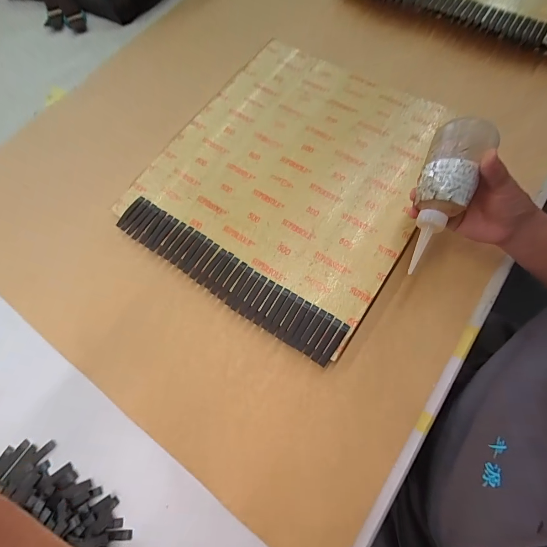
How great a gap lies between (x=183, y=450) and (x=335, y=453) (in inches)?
6.99

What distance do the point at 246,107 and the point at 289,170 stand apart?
15.8cm

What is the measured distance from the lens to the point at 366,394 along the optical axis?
0.365 meters

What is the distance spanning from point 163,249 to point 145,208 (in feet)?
0.259

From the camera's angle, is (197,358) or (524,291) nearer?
(197,358)

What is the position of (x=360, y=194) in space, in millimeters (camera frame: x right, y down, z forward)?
(129, -117, 458)

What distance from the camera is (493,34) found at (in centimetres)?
56.4

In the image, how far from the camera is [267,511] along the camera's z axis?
1.096ft

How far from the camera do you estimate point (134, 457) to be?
370 millimetres

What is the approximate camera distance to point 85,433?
0.378 m

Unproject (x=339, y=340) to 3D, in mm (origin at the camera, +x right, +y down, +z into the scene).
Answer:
(81, 82, 378)

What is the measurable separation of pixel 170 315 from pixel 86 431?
0.171 metres

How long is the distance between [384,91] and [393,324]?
1.396ft

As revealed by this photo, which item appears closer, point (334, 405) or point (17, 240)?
point (334, 405)

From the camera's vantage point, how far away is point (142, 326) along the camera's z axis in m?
0.417

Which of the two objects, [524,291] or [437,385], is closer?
[437,385]

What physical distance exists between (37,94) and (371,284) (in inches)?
28.42

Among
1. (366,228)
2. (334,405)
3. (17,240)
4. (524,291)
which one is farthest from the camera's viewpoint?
(524,291)

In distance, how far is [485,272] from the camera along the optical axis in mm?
421

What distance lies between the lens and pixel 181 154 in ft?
1.626

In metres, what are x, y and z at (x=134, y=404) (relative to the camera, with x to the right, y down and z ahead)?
(-0.172, 0.162, 0.375)

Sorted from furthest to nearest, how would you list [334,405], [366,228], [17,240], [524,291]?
[524,291]
[17,240]
[366,228]
[334,405]

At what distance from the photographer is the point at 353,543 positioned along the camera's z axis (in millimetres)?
314
